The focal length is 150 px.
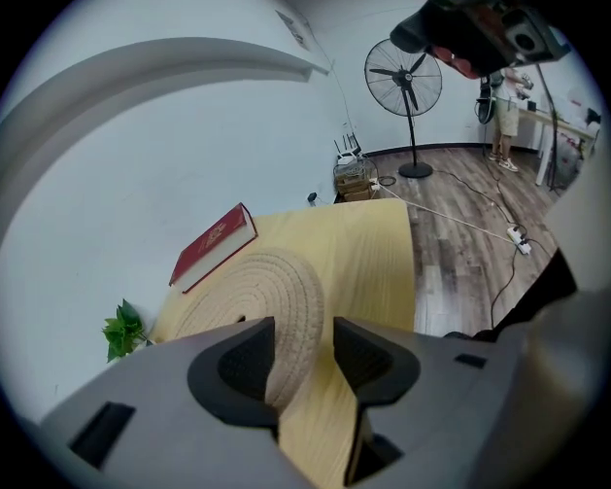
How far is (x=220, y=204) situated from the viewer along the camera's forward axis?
1.829 feet

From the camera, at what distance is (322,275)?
0.206 metres

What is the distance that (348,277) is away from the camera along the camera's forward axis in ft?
0.614

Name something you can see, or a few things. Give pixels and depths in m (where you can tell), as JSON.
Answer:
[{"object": "lid", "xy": [270, 288]}, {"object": "red book", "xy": [213, 244], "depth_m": 0.326}]

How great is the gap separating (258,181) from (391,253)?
0.740 m

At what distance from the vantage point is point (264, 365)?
69 millimetres

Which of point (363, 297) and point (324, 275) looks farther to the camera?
point (324, 275)

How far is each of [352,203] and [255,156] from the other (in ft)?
2.229

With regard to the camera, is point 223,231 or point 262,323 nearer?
point 262,323

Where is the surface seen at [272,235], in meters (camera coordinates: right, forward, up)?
(-0.075, 0.327, 0.020)

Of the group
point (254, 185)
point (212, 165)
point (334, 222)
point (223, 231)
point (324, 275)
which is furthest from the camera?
point (254, 185)

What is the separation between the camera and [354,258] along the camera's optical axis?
0.202m

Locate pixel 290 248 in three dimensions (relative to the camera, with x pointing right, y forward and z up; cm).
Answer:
(-2.7, 27.2, -0.7)

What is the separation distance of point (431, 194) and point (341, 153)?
3.740 feet

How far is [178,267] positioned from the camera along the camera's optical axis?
34.6 cm

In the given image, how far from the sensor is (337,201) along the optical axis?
1630 millimetres

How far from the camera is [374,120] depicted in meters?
1.737

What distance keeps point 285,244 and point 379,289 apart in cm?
18.9
